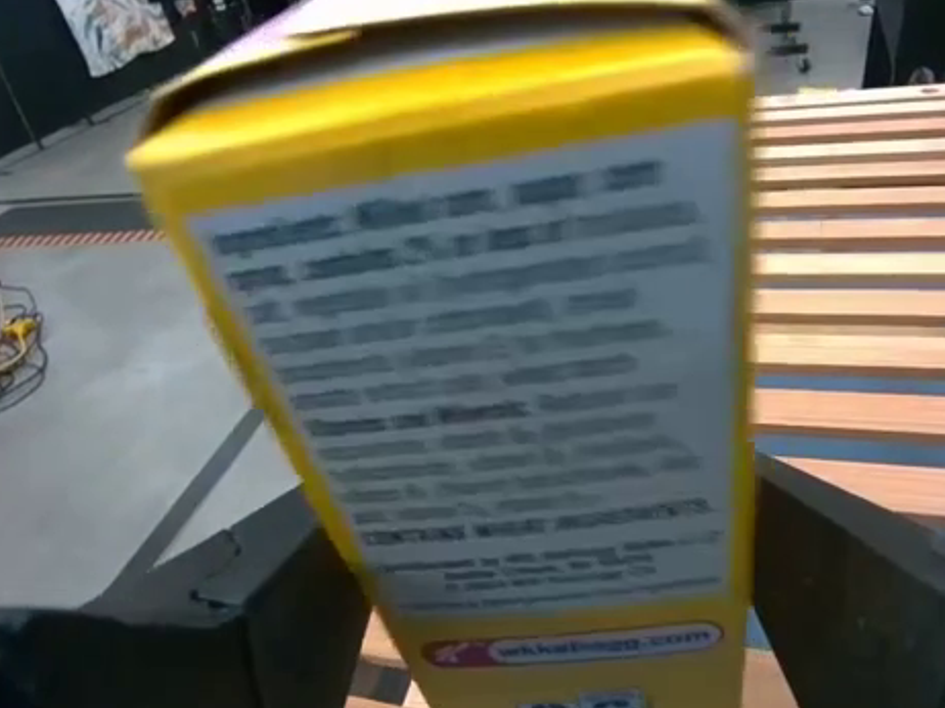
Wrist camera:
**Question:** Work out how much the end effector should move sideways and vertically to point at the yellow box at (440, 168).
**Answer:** Left 0.014m, up 0.052m.

